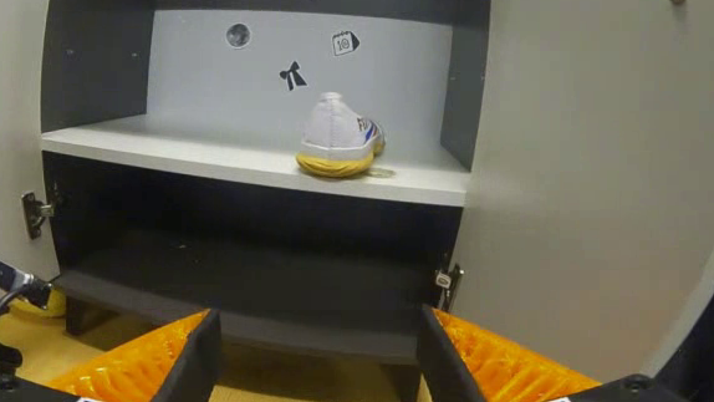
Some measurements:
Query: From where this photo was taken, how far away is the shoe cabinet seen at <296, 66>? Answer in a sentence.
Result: The depth of the shoe cabinet seen at <296, 66> is 56cm.
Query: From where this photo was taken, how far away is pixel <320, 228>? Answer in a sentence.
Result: The depth of pixel <320, 228> is 63cm.
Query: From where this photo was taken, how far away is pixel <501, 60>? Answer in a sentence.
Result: The depth of pixel <501, 60> is 28cm.
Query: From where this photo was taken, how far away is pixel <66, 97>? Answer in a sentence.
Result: The depth of pixel <66, 97> is 37cm.
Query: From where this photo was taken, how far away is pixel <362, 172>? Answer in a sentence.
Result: The depth of pixel <362, 172> is 38cm.
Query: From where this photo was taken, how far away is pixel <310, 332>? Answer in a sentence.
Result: The depth of pixel <310, 332> is 40cm.
